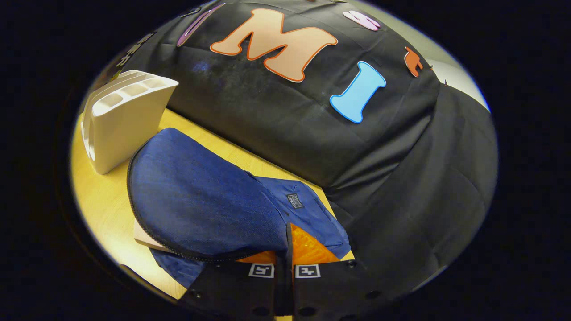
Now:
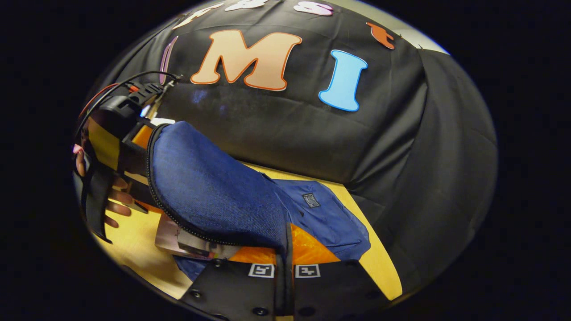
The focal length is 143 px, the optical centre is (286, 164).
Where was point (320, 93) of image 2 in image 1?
[332, 97]
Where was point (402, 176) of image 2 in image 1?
[378, 193]
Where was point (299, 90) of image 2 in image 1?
[313, 88]
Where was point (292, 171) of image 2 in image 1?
[278, 164]
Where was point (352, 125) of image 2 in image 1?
[350, 135]
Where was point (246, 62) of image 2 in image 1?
[274, 45]
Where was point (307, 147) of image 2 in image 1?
[300, 144]
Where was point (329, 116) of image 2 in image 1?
[332, 121]
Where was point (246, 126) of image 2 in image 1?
[247, 108]
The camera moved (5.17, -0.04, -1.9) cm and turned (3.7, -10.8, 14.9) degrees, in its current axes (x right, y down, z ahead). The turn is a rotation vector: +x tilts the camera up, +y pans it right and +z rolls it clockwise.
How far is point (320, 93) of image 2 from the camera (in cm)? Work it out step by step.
In image 1: (332, 97)
Lens distortion: too large to triangulate
Depth by eye ≈ 45.7 cm
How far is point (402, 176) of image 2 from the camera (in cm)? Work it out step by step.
In image 1: (378, 193)
Lens distortion: too large to triangulate
Depth by eye ≈ 57.0 cm
